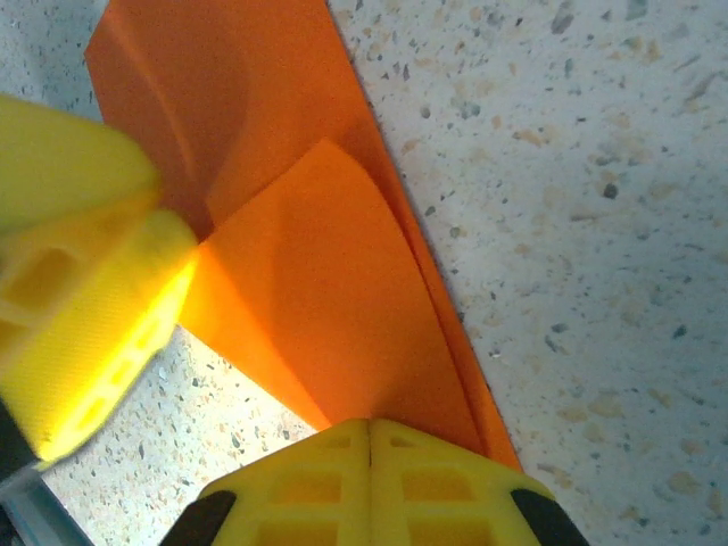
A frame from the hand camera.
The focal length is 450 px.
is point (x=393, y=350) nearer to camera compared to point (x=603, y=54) no
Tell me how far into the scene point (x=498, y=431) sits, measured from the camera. about 3.1 inches
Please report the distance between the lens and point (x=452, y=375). about 3.2 inches
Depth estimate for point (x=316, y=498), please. about 2.9 inches
